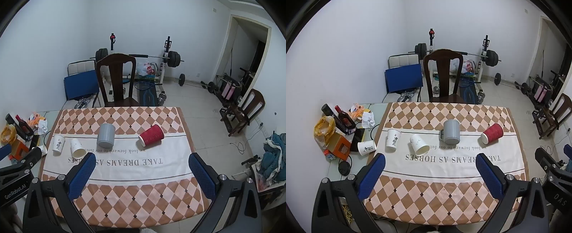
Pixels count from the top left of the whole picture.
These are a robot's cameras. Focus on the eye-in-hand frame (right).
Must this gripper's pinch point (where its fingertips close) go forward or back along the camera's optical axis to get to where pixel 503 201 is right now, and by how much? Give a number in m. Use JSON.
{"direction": "back", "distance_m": 0.087}

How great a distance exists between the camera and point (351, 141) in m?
0.549

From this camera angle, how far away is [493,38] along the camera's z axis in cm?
144.7

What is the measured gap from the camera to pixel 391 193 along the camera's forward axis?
0.391 meters

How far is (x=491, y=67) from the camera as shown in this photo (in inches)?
78.69

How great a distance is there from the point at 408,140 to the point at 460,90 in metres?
1.463

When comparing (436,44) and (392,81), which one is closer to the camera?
(392,81)

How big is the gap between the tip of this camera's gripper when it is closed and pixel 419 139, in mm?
371

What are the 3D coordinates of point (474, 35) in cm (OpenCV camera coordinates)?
(86.8, -165.5, 150.1)

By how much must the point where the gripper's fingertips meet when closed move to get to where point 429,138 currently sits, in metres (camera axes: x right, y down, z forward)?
(-0.002, 0.052, 0.430)

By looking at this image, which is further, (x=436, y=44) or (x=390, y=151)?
(x=436, y=44)

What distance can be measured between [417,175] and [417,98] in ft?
3.019

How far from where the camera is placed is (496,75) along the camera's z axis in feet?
6.788

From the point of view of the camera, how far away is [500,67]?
193.8 cm

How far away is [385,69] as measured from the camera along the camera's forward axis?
1.162 m

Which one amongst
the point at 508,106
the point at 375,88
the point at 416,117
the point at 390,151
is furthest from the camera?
the point at 508,106

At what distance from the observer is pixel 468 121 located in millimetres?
616

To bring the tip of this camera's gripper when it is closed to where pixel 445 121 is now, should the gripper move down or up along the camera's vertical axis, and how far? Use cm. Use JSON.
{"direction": "up", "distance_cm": 3.3}

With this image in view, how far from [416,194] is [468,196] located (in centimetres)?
22.1

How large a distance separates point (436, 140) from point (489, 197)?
0.394 m

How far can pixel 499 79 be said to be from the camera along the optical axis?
201.7 cm

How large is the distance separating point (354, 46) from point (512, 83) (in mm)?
3239

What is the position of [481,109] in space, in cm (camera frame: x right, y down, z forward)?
(34.6, -7.7, 67.2)

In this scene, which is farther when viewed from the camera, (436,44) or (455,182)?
(436,44)

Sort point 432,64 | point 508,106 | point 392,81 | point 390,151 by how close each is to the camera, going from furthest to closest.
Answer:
point 432,64 > point 508,106 > point 392,81 > point 390,151

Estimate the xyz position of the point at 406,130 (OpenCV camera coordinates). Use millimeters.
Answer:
(-128, 48, 595)

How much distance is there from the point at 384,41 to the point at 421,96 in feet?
3.209
